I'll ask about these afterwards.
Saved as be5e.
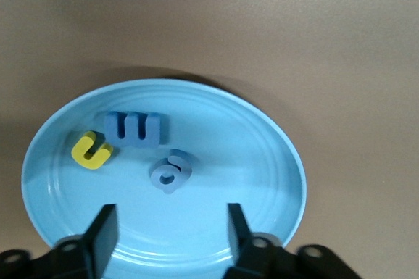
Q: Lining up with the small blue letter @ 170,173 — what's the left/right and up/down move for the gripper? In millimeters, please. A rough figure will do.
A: Left by 4 mm; up by 8 mm.
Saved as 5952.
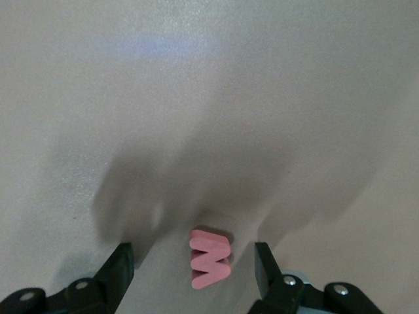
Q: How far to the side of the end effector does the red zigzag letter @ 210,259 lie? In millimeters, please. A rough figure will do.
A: Right by 10 mm.
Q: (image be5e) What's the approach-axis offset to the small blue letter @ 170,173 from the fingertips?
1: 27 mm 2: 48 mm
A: 2
